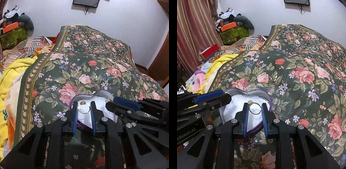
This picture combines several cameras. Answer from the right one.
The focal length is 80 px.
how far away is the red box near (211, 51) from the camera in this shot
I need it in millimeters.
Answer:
The depth of the red box near (211, 51) is 866 mm.
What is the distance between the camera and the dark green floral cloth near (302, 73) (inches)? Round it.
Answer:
In camera coordinates, the dark green floral cloth near (302, 73) has a depth of 7 in.
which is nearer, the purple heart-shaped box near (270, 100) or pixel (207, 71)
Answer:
Measured from the camera, the closer of the purple heart-shaped box near (270, 100) and pixel (207, 71) is the purple heart-shaped box near (270, 100).
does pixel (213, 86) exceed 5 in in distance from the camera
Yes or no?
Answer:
yes
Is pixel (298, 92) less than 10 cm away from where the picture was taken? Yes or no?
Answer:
no
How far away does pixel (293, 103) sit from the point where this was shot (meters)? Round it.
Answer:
The estimated depth of pixel (293, 103) from the camera is 0.16 m.
